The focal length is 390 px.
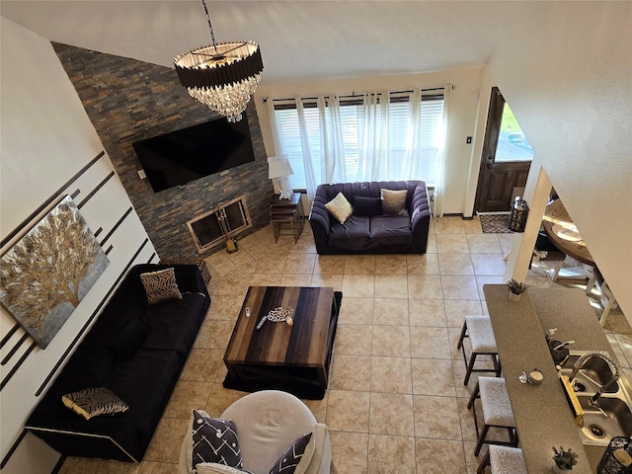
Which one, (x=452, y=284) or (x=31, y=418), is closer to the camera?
(x=31, y=418)

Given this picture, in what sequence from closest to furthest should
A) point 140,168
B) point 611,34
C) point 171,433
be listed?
point 611,34
point 171,433
point 140,168

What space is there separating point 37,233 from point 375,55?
13.3 ft

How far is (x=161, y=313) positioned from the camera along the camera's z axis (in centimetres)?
470

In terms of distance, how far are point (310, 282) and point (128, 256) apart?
2.43 meters

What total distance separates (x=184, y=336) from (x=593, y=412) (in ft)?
12.8

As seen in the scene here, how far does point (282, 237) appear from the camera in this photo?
6.42 meters

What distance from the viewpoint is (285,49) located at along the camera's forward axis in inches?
169

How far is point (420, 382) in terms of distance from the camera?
13.2 feet

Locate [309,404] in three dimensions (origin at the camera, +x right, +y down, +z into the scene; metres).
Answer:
(-0.07, 1.72, 3.95)

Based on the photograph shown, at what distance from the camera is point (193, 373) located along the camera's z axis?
4410 millimetres

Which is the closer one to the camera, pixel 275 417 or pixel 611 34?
pixel 611 34

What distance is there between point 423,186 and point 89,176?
4.49m

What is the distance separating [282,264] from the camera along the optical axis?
5867 mm

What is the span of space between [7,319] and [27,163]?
4.75 ft

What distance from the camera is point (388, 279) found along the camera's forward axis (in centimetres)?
534

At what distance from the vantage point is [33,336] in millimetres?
3518

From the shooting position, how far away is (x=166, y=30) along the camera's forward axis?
12.2 feet

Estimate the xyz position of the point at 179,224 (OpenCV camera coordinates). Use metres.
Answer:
(-2.00, -0.18, 5.64)

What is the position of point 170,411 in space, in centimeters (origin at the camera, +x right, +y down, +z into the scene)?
(-154, 184, 406)

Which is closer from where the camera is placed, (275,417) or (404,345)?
(275,417)

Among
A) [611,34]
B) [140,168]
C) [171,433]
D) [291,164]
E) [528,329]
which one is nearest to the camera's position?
[611,34]

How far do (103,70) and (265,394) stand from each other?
3.93 meters
